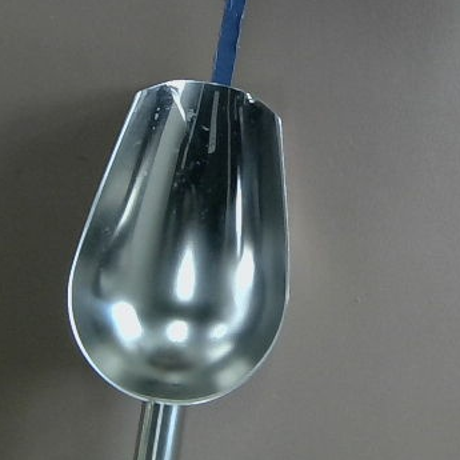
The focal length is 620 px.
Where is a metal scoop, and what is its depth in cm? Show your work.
Position in the image: (179, 282)
Edge pixels: (71, 278), (287, 278)
Span in pixels = 287 - 71 = 216 px
True span ~ 9.9 cm
Depth = focal length * true span / span in pixels = 620 * 9.9 / 216 = 28.4 cm
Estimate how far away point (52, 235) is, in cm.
31.5
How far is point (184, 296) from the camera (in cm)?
28.7
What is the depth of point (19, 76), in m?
0.31
